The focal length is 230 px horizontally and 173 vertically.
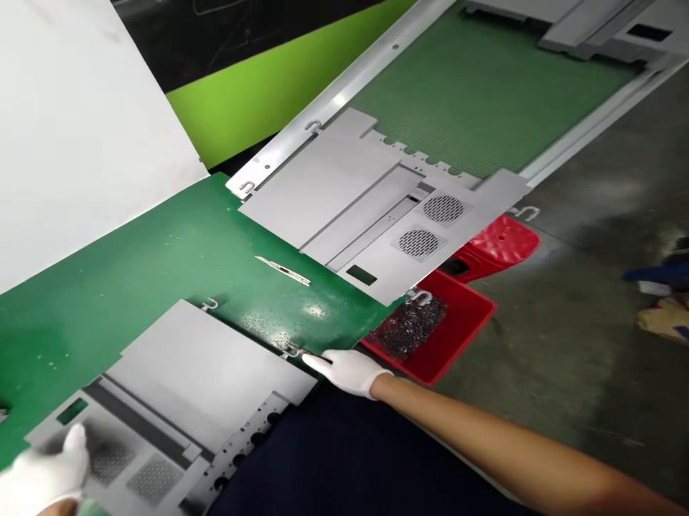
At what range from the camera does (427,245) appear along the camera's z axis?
0.451 m

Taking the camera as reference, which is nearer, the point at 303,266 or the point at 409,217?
the point at 409,217

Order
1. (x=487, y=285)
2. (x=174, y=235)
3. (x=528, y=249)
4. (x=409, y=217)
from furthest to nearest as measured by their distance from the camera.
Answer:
(x=487, y=285)
(x=528, y=249)
(x=174, y=235)
(x=409, y=217)

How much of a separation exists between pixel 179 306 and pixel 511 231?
51.86 inches

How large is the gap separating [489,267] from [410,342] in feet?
2.109

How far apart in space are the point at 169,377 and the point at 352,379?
1.154 feet

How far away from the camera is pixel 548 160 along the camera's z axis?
50.2cm

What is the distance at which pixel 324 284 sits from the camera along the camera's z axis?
1.866 ft

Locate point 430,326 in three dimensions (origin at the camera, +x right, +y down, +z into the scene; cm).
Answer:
(45.7, 50.7, 139.2)

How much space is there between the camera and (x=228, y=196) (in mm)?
613

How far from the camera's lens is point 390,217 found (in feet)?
1.617

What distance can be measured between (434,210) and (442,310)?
1.201m

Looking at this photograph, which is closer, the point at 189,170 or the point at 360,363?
the point at 360,363

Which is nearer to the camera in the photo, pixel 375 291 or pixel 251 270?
pixel 375 291

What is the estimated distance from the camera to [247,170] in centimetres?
47.1

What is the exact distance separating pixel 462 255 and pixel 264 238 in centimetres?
92.8

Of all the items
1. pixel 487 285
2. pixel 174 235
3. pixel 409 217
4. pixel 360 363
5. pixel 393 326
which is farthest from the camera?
pixel 487 285

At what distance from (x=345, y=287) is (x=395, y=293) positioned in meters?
0.164

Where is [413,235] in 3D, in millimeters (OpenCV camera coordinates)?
(120, -55, 452)

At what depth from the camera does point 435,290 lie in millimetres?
1605

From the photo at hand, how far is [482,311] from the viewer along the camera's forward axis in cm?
131.0

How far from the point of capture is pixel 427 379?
1090 millimetres

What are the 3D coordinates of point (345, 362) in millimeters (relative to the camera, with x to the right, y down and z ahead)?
(0, 240, 403)
